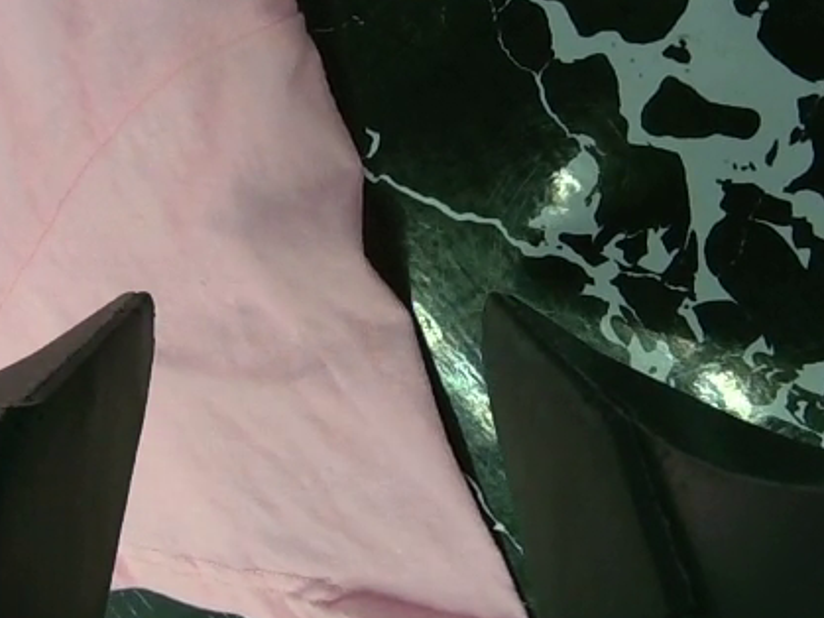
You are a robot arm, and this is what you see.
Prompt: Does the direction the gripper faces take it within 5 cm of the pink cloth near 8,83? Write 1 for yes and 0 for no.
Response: 0

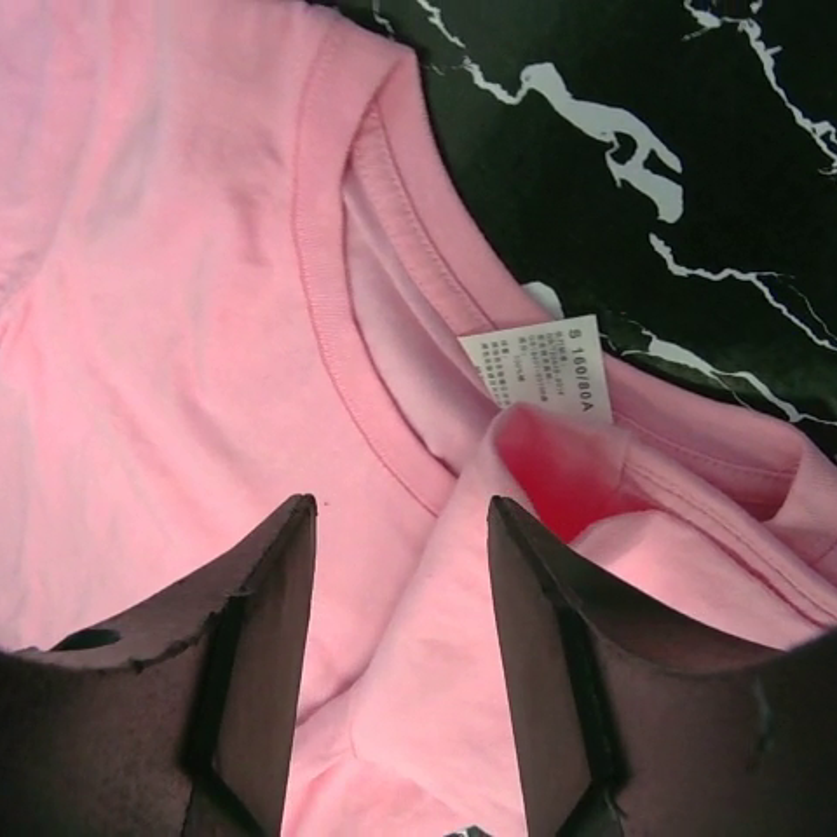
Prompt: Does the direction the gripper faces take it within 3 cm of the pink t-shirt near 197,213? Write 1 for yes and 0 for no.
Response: 0

